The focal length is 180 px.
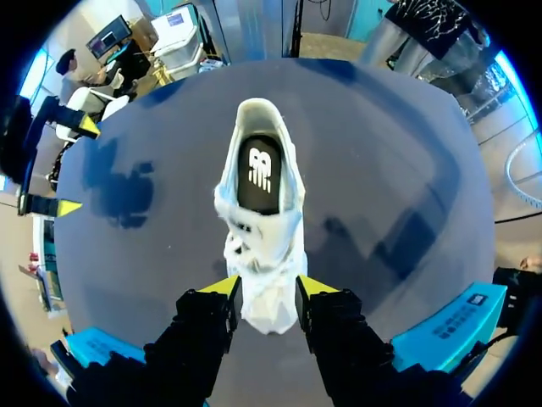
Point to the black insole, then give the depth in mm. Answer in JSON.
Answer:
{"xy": [257, 201], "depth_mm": 234}

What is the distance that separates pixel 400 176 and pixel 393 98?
0.213 metres

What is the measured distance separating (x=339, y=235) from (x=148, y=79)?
94.97 inches

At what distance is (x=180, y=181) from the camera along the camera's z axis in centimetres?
28.2

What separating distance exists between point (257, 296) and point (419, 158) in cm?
39.7

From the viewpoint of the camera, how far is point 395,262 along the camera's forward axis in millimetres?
243

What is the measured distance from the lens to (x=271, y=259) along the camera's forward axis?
16.0cm

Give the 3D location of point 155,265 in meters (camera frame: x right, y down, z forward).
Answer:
(-0.204, 0.104, 0.261)

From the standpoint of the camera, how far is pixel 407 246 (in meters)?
0.246

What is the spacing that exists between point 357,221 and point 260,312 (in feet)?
0.639

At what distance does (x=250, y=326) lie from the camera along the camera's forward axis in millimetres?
239

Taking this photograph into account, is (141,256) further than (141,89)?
No

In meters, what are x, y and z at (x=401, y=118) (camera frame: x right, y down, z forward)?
(0.299, -0.201, 0.285)

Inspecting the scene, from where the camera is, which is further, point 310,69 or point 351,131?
point 310,69

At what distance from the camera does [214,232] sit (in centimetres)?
26.6

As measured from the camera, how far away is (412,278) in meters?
0.235

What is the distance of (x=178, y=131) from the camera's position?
0.299 metres
